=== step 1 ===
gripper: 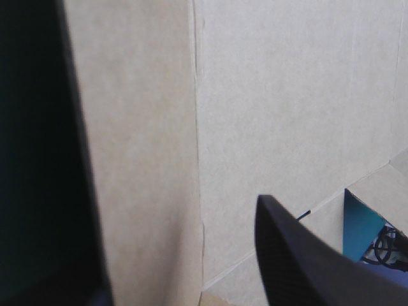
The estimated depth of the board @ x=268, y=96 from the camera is 20.5 cm.
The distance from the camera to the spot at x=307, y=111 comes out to 24.2 cm.
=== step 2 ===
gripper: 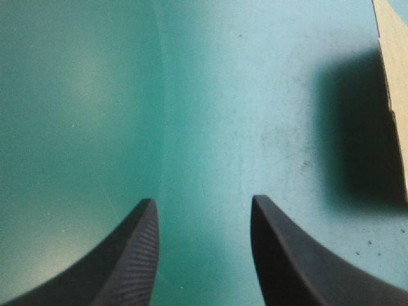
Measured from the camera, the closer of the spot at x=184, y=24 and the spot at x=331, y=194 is the spot at x=331, y=194.
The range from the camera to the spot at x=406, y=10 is 34.5 cm.
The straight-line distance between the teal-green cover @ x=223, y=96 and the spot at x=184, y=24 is 9.2 cm.
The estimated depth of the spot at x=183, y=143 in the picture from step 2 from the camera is 29.0 cm.
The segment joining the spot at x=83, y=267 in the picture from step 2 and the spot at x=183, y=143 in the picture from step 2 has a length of 21.7 cm.
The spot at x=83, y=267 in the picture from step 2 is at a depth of 7.4 cm.
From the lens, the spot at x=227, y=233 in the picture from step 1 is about 20.0 cm away.
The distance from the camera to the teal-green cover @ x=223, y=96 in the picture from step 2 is 30.6 cm.
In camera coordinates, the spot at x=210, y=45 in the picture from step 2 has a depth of 32.5 cm.
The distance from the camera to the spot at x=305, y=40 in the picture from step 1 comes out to 22.3 cm.
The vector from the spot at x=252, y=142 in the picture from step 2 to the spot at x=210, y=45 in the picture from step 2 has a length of 11.2 cm.
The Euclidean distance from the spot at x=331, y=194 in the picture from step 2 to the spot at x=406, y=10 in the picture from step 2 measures 22.8 cm.
